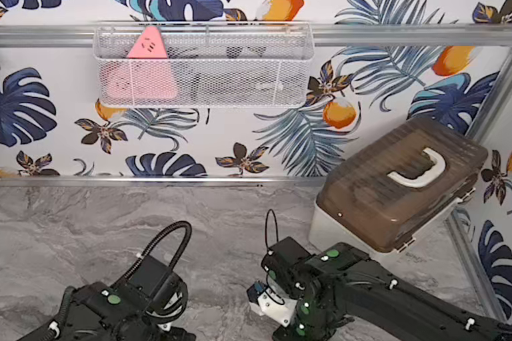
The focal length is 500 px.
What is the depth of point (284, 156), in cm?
123.3
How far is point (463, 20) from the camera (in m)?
0.953
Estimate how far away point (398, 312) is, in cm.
55.3
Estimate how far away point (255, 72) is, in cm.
96.6
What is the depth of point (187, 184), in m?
1.285
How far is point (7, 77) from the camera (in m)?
1.054
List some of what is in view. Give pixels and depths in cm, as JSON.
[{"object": "white wire shelf basket", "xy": [217, 63], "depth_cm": 103.5}, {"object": "brown lidded storage box", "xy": [397, 190], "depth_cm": 92.7}, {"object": "pink triangle object", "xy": [139, 76], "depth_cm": 89.9}]
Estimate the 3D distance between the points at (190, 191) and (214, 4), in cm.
43.9
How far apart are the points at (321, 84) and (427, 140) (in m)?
0.250
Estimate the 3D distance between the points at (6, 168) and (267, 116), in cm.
66.4
